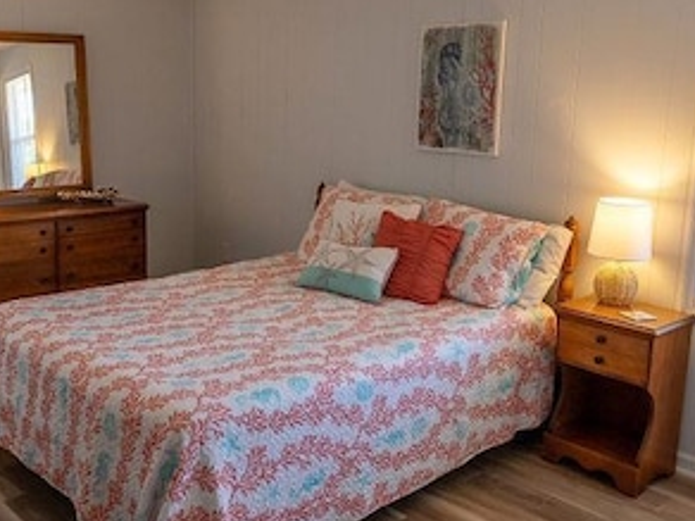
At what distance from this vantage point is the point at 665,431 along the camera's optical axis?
3325 millimetres

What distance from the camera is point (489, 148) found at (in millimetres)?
3876

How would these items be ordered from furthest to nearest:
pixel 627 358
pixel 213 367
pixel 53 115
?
1. pixel 53 115
2. pixel 627 358
3. pixel 213 367

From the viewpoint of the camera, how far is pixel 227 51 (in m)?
5.09

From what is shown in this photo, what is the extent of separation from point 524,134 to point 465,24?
1.98 feet

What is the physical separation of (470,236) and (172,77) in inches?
102

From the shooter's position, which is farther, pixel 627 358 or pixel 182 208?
pixel 182 208

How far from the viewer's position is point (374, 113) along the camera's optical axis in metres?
4.32

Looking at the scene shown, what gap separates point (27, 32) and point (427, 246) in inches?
105

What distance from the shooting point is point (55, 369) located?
2.65 metres

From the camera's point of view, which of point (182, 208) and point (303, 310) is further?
point (182, 208)

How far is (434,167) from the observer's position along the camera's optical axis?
13.5ft

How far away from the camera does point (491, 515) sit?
9.87 ft

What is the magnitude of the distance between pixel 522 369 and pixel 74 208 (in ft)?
8.70

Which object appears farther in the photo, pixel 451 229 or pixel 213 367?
pixel 451 229

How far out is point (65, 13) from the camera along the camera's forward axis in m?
4.60

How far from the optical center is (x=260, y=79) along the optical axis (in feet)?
16.0

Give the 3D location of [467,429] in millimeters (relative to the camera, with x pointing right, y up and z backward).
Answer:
(442, -643, -3180)

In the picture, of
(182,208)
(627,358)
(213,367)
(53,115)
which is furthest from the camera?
(182,208)

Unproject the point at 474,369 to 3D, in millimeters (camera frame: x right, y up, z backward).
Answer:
(466, -412, -3154)

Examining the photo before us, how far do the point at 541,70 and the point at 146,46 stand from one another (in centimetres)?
264

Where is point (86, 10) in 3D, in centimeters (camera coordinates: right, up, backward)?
(-161, 154, -471)

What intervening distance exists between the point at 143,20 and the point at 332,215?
2.02 metres
